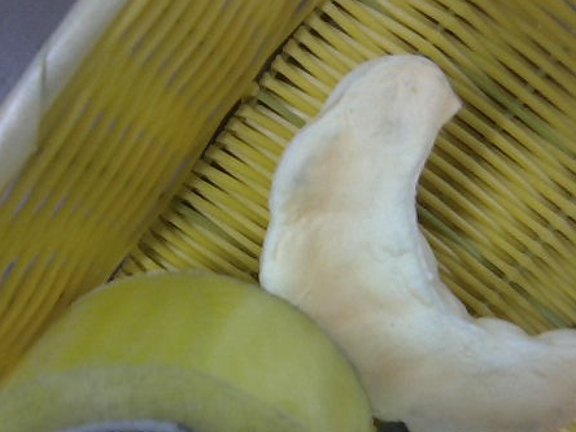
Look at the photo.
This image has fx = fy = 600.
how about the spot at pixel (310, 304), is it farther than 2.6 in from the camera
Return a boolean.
True
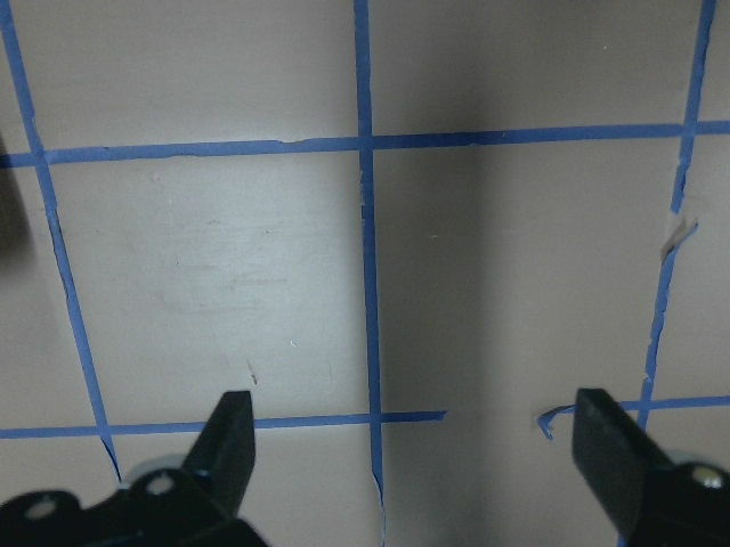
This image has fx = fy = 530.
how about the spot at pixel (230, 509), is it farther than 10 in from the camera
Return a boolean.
False
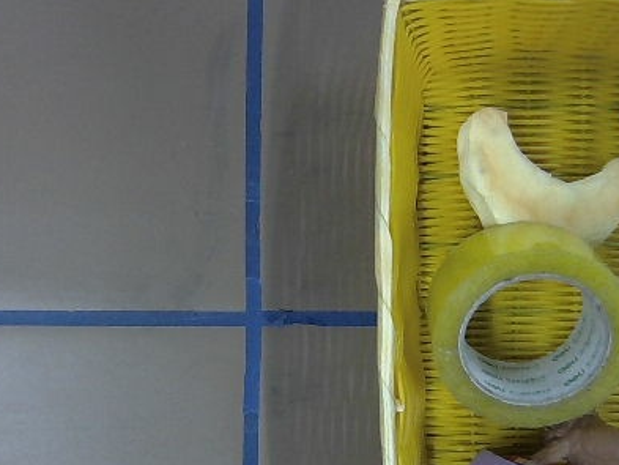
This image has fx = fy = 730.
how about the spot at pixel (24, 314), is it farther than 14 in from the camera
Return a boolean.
True
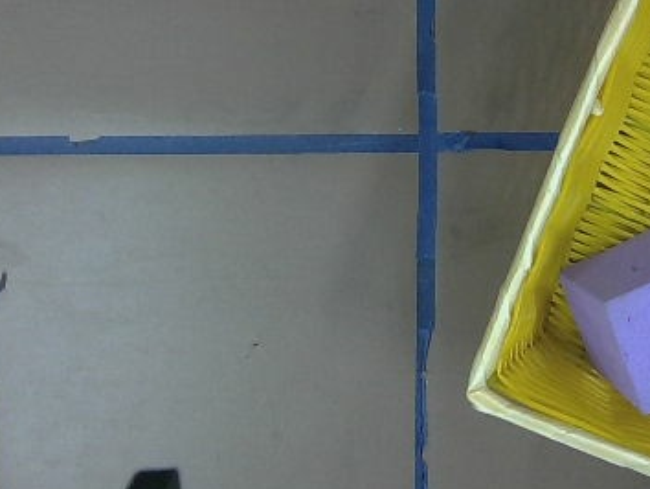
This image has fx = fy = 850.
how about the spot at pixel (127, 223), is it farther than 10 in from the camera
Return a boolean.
True
